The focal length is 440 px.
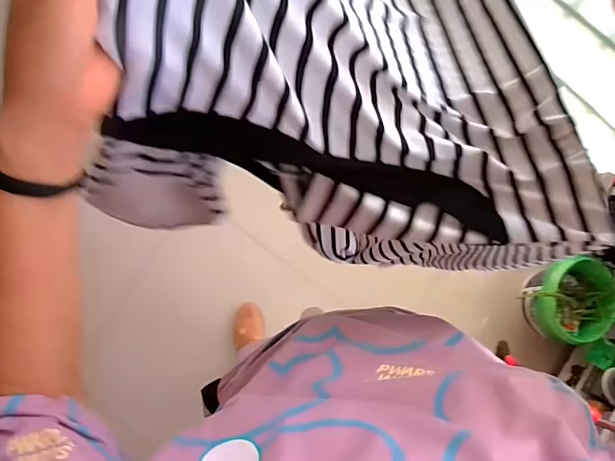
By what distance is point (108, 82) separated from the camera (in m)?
0.20

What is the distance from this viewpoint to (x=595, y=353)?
1066mm

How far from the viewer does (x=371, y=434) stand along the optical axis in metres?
0.23

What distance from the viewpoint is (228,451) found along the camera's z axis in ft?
0.81

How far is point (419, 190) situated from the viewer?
1.054ft

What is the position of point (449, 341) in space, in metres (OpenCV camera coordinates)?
(0.119, 0.096, 0.356)

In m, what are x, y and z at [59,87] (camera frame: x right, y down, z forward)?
(-0.111, -0.060, 0.165)

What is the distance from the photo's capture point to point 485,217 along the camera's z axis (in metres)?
0.31

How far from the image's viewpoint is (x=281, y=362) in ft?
1.19

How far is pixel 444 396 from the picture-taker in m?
0.27

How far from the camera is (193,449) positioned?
25.4 centimetres
